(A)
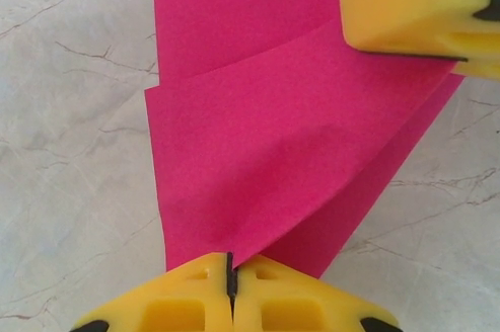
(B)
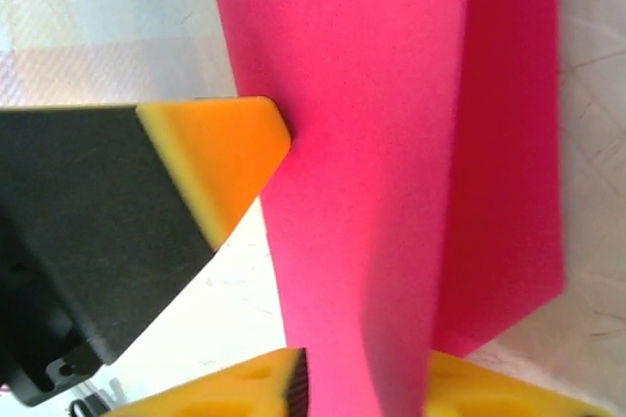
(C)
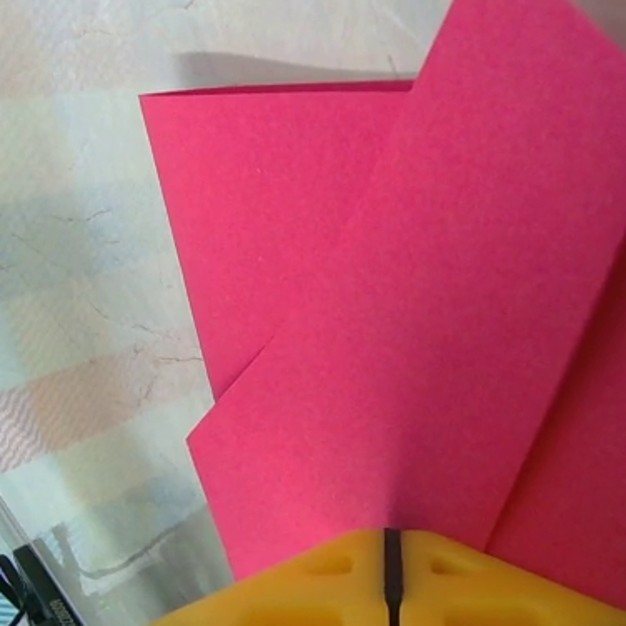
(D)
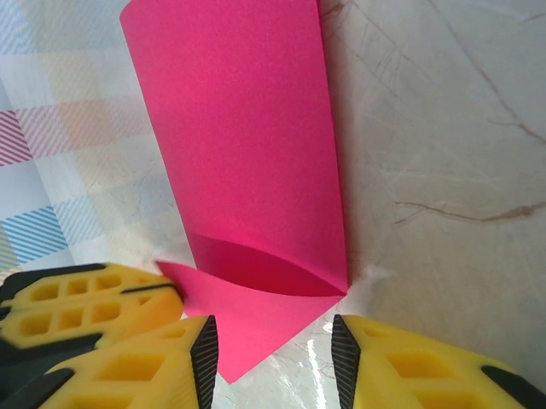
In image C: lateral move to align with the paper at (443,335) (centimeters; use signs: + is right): 0.5
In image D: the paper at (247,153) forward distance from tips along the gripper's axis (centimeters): 3.6
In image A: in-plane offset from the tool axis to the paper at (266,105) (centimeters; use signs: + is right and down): (0.9, -3.0)
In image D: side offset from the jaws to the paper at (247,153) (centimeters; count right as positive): -0.8
